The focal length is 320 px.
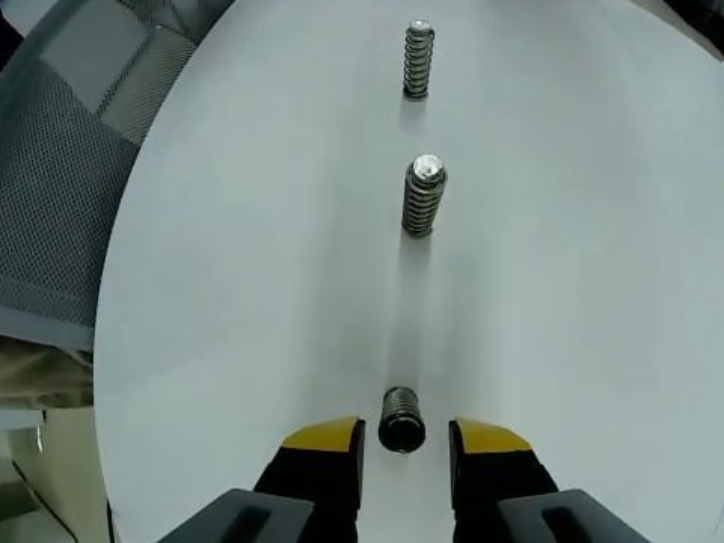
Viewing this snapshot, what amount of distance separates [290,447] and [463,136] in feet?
0.60

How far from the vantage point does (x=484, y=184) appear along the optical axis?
0.544 feet

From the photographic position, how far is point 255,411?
150 millimetres

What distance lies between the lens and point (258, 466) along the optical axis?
5.64 inches

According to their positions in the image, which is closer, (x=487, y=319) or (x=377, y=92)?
(x=487, y=319)

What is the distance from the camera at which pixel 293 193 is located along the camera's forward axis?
6.91 inches

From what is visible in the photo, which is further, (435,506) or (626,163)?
(626,163)

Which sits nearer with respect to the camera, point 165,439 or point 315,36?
point 165,439

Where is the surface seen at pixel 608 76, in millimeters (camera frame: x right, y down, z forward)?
(213, -182, 182)

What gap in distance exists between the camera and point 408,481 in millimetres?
135

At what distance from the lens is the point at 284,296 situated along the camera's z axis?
16.3 centimetres

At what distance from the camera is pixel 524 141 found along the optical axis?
17.1 cm

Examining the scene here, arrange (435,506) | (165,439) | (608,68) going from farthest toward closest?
(608,68) > (165,439) > (435,506)

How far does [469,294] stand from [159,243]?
19.2 centimetres

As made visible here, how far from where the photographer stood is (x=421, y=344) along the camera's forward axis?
0.15 metres

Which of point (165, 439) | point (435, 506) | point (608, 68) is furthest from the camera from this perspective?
point (608, 68)

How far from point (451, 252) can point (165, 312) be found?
17.1 cm

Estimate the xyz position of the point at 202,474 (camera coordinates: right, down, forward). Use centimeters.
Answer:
(-9.9, 11.7, 14.4)

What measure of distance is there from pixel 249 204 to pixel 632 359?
0.809 ft

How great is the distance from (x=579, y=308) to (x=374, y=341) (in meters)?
0.11

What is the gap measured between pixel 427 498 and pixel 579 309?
0.13m

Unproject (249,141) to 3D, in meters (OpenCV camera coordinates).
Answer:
(-0.075, -0.085, 0.189)

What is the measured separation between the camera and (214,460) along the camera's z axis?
5.74 inches
